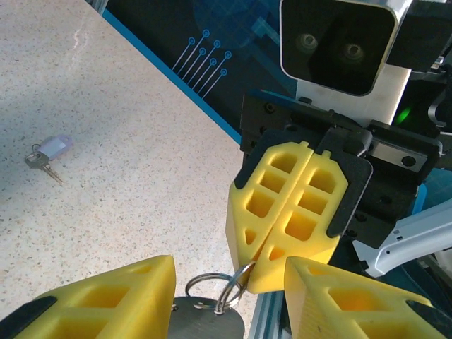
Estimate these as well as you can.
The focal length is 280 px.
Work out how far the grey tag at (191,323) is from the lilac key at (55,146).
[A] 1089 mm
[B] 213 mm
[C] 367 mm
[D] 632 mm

C

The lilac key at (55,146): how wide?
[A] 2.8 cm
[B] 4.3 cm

A

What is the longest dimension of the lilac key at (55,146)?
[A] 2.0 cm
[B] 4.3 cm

B

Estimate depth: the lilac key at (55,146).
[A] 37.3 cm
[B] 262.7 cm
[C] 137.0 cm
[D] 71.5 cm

A

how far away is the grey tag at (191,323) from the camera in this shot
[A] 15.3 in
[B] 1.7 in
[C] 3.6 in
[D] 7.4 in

C

